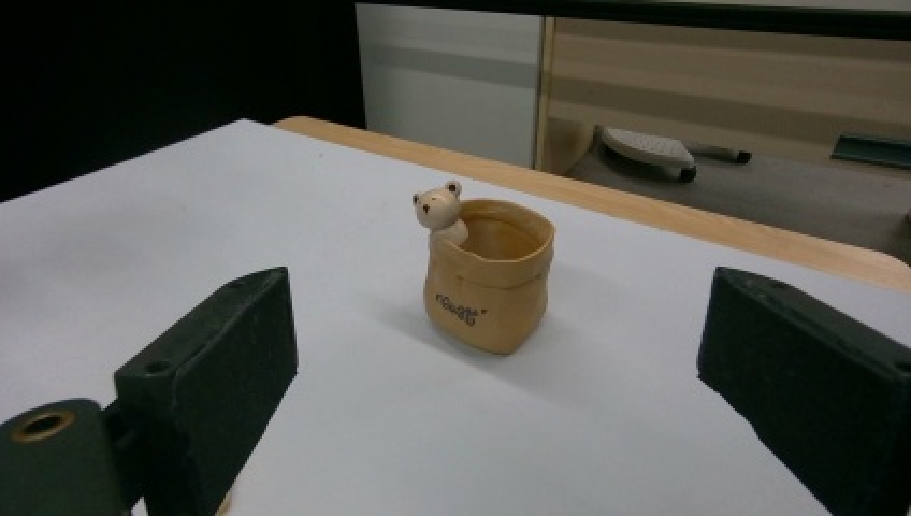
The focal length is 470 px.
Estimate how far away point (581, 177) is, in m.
1.874
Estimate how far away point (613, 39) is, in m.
1.330
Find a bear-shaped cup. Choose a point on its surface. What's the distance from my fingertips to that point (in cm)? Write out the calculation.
Where the fingertips would meet: at (491, 284), depth: about 11.2 cm
Bear-shaped cup: at (484, 284), depth: about 27.3 cm
Forward = object depth - fingertip depth = 27.3 - 11.2 = 16.1 cm
Right of the fingertips: about 0.9 cm
Down from the fingertips: about 0.9 cm
Distance = sqrt(forward^2 + right^2 + down^2) = sqrt(16.1^2 + 0.9^2 + 0.9^2) = 16.2 cm
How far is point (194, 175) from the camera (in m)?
0.545
